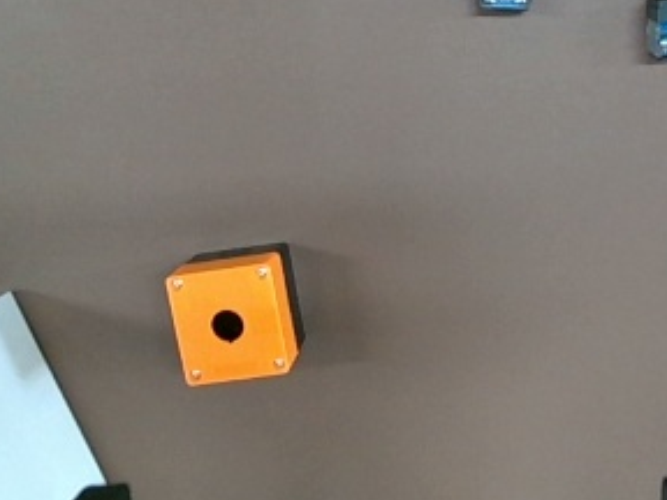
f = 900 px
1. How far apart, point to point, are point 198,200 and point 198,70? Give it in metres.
0.093m
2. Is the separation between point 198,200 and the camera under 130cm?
Yes.
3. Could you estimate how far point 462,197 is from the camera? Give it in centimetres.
Maybe 63.6cm.
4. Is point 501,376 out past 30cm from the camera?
Yes.
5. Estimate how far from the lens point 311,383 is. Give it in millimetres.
It's about 687mm away.
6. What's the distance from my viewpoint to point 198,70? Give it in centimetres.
It's roughly 64.3cm from the lens.
